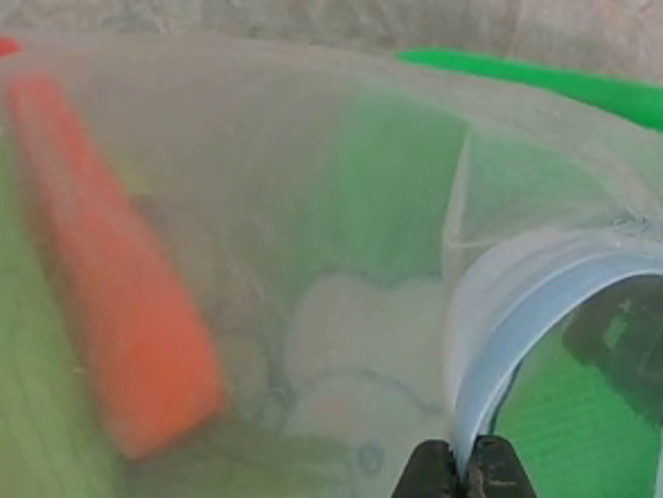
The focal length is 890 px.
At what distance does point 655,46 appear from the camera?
64.4 cm

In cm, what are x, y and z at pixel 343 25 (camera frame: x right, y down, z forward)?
(0.7, -11.5, 45.2)

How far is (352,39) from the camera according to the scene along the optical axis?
0.453 meters

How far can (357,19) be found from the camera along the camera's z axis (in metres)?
0.458

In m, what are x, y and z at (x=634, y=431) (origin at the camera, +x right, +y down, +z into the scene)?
(0.061, 0.037, 0.174)

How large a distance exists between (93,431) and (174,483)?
30 mm

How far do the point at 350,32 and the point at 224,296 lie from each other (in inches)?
8.23

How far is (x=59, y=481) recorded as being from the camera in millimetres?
269

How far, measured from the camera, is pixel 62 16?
1.184 feet

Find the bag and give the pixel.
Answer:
[571,192]

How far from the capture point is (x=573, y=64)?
22.50 inches

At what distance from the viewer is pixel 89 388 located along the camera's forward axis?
273 mm

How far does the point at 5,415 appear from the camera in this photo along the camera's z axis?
0.880 ft
